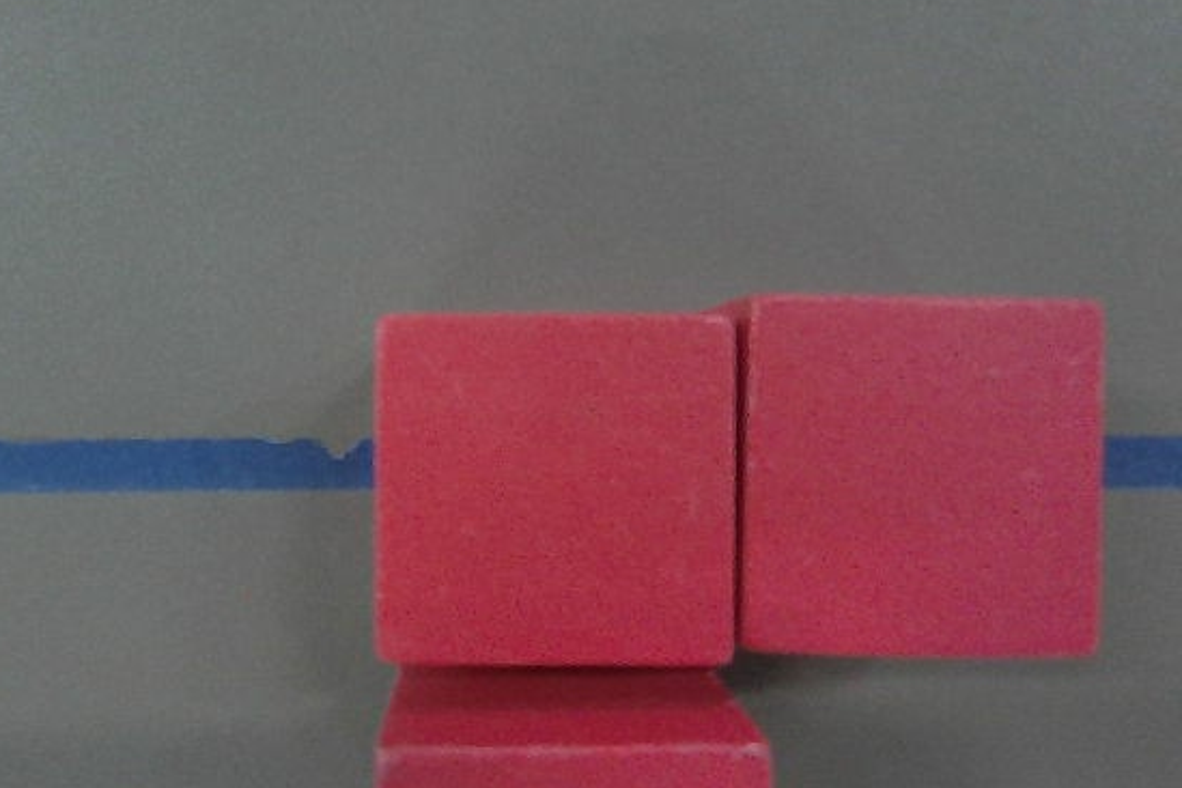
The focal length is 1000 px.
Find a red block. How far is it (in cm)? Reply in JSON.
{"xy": [920, 433], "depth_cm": 14.2}
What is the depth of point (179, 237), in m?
0.189
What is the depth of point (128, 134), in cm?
18.9
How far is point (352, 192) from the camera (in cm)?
18.9
